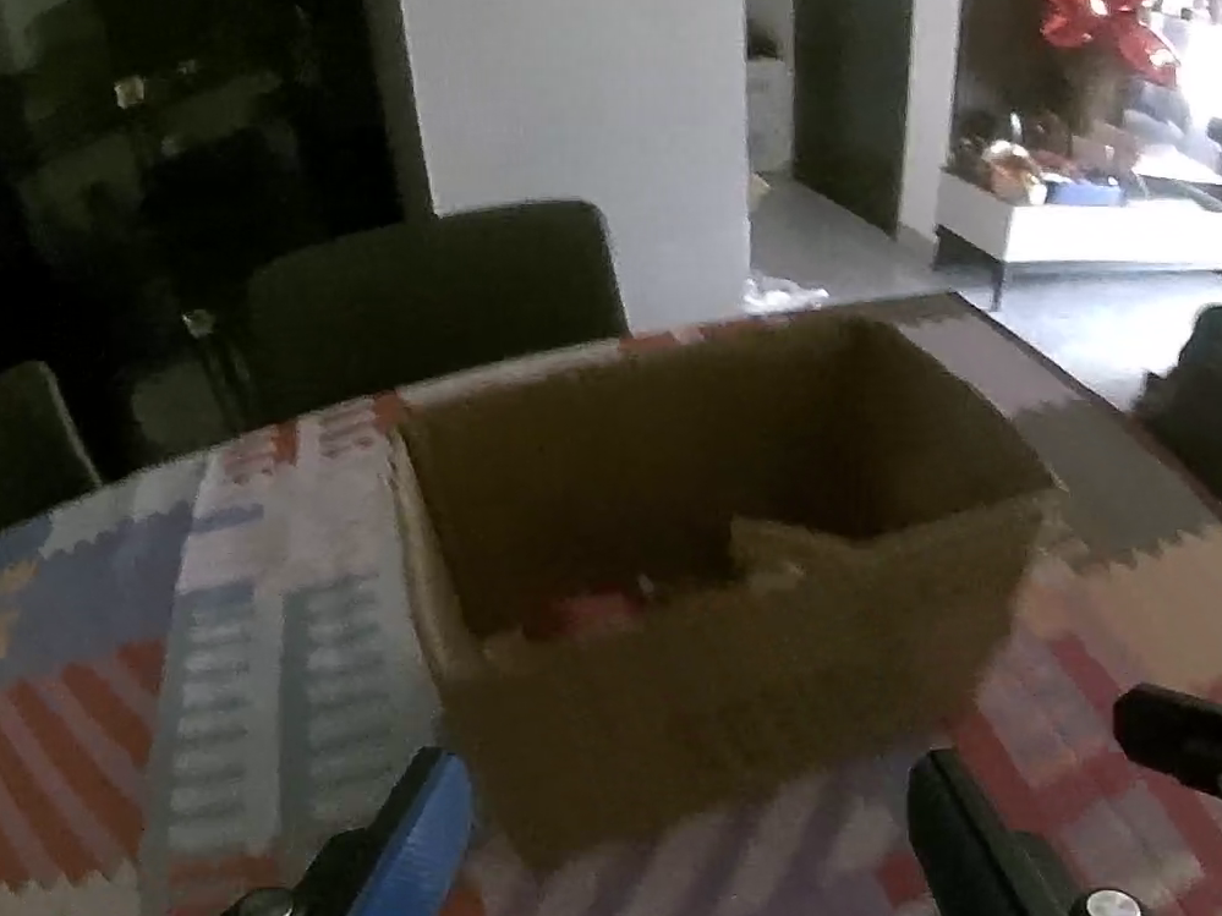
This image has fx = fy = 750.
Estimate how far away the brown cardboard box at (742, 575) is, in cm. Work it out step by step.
Real span ≈ 19.9 cm
Endpoints: (674, 346), (800, 771)
Span in pixels = √((800 − 674)² + (771 − 346)²) = 443 px
Distance from the camera = focal length × real span / span in pixels = 750 × 19.9 / 443 = 33.7 cm
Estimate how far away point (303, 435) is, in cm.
56.9
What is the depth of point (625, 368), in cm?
32.4
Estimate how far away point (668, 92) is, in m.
1.182
